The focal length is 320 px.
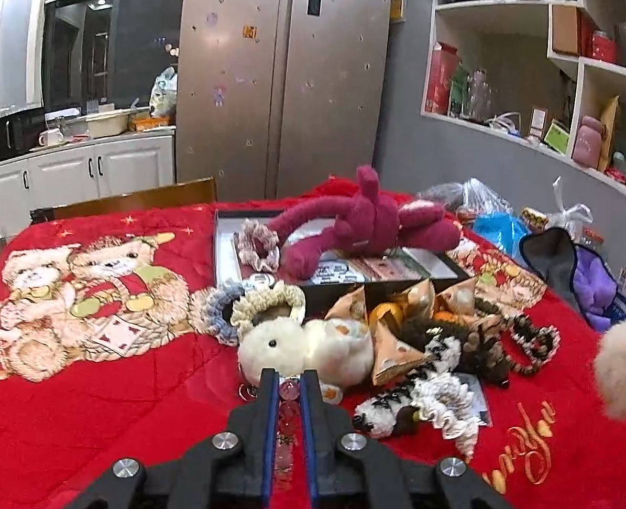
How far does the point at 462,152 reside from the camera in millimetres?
1038

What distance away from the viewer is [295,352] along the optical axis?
22.6 cm

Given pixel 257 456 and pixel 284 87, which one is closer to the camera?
pixel 257 456

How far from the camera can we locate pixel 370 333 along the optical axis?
0.257 meters

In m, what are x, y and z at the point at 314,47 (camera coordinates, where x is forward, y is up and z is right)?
(1.165, 0.882, 0.022)

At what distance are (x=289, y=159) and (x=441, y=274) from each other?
1.085m

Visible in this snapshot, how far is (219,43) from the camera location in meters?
1.042

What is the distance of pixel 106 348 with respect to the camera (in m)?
0.247

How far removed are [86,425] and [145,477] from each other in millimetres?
191

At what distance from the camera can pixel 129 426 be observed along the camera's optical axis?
18.5 cm

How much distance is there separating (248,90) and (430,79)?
744 millimetres

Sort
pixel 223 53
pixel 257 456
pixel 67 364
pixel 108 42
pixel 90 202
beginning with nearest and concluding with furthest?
pixel 257 456 → pixel 67 364 → pixel 90 202 → pixel 223 53 → pixel 108 42

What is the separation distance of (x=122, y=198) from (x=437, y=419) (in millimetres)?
742

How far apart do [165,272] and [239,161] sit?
1.037 m

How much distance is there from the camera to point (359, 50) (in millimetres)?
1222

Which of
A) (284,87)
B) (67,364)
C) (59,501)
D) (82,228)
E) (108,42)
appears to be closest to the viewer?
(59,501)

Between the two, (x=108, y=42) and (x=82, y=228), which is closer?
(x=82, y=228)

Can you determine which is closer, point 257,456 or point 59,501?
point 257,456

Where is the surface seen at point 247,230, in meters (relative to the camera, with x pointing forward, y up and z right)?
(0.407, 0.032, -0.084)

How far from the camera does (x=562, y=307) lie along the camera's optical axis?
0.415 m

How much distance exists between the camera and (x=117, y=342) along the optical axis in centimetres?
25.7

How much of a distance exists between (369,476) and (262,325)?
0.616 feet

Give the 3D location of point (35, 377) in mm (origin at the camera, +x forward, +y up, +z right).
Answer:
(194, -104, -250)
